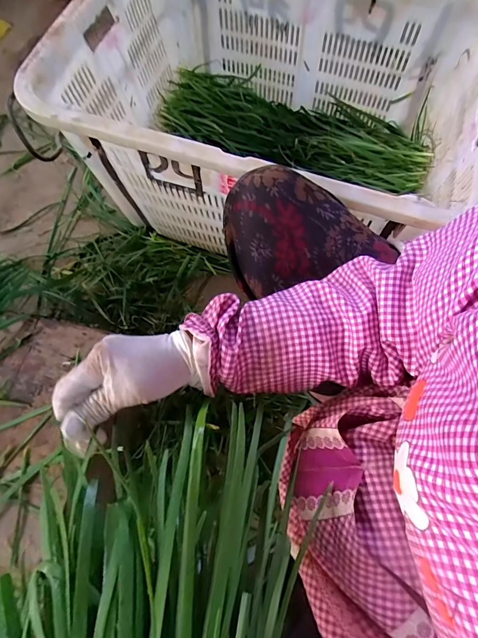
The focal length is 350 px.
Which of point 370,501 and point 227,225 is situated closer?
point 370,501

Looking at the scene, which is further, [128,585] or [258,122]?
[258,122]

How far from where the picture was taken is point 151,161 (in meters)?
0.51

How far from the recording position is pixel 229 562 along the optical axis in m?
0.24

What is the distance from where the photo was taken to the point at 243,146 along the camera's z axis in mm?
745

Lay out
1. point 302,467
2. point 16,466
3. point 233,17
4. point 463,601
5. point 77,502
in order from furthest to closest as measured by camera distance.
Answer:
point 233,17 > point 16,466 > point 302,467 > point 77,502 > point 463,601

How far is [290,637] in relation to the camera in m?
0.32

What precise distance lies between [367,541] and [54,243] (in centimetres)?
81.4

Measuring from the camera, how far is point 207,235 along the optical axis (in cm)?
69.5

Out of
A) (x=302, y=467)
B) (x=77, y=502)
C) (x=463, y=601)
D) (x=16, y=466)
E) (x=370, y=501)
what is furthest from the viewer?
(x=16, y=466)

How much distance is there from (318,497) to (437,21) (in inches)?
31.56

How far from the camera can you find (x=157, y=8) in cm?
65.6

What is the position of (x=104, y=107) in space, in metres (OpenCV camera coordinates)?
(-0.241, -0.383, 0.630)

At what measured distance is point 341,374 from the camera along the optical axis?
0.34 metres

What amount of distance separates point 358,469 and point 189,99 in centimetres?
79.2

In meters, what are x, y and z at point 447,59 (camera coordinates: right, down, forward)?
(0.409, -0.508, 0.622)

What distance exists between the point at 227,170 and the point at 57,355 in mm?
352

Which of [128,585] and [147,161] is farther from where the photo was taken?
[147,161]

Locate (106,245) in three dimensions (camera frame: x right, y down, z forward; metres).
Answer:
(-0.286, -0.164, 0.789)

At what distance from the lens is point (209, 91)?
0.76 m

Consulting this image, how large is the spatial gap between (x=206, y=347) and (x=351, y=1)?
0.70 metres

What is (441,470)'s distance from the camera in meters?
0.18

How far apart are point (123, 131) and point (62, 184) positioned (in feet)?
1.60
